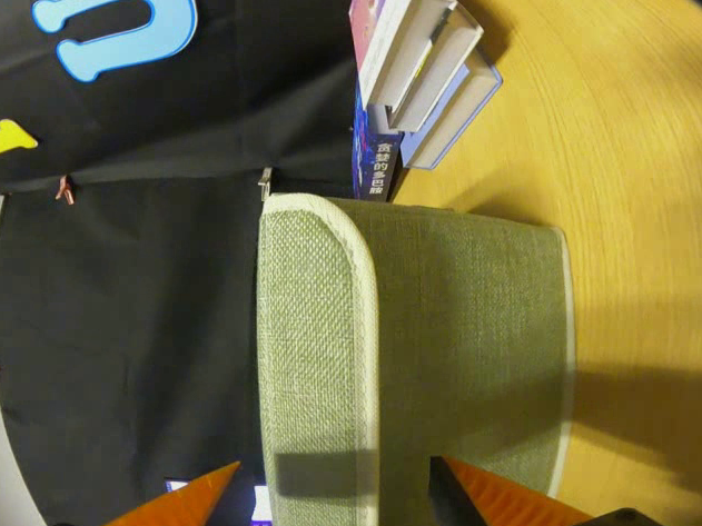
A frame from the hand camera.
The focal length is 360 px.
direct distance the point at column 131, row 165–the lid at column 316, row 381:
114.3 cm.
measured depth of the lid at column 316, row 381:
14.3 cm.
camera depth of the point at column 131, row 165:
96.6 cm.
farther object (the point at column 513, row 470 | the point at column 144, row 324):
The point at column 144, row 324.
range to the point at column 58, row 363:
93.8 cm.
